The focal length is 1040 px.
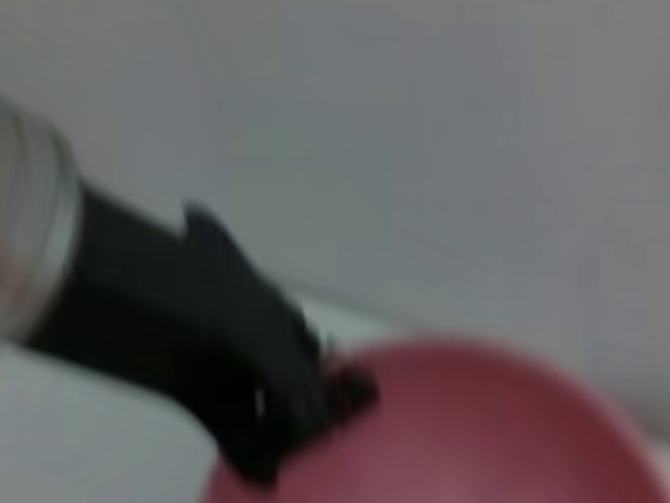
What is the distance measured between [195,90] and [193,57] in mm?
19

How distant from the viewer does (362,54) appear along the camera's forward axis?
0.515m

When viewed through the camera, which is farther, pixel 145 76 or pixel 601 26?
pixel 145 76

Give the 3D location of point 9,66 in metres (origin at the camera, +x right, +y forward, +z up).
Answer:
(-0.221, 0.713, 0.126)

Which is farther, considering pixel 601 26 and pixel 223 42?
pixel 223 42

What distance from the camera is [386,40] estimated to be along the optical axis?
50.2 cm

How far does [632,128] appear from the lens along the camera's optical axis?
0.455 metres

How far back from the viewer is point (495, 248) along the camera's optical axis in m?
0.547

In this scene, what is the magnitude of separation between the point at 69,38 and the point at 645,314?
381mm

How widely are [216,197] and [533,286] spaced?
216mm

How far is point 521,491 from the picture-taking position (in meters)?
0.394

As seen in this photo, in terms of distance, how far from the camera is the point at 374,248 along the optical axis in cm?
60.6

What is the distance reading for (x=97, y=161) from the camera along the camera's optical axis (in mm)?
705

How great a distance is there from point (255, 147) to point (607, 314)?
219 mm

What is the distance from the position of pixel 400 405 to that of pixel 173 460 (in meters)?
0.197

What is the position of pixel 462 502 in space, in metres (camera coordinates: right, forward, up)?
(0.049, 0.399, -0.096)

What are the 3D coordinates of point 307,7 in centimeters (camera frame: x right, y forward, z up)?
(-1.4, 51.8, 11.9)

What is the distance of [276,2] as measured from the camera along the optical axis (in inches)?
20.88

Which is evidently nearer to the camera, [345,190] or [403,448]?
[403,448]

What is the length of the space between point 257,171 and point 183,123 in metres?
0.054

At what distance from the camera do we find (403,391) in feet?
1.284
